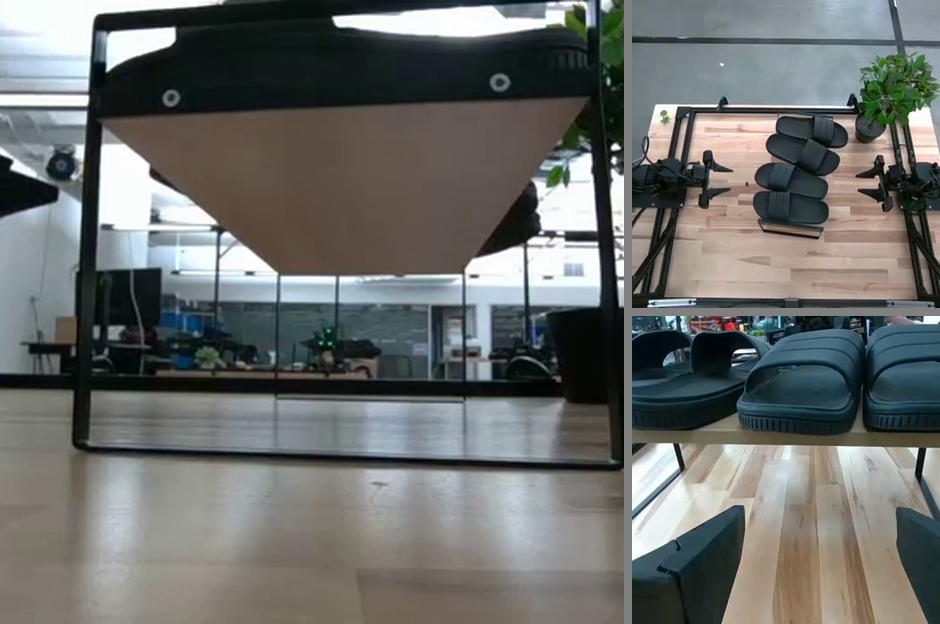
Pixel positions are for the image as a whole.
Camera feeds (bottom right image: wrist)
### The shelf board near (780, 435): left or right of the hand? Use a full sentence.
In the photo, the shelf board near (780, 435) is found to the left of the gripper.

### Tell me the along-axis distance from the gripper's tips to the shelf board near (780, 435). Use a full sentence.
Along where the gripper points, the separation between its tips and the shelf board near (780, 435) is 0.115 m.

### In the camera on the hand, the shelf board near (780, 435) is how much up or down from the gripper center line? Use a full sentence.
Viewed through the wrist-mounted camera, the shelf board near (780, 435) is displaced vertically from the gripper's boresight by 0.009 m up.

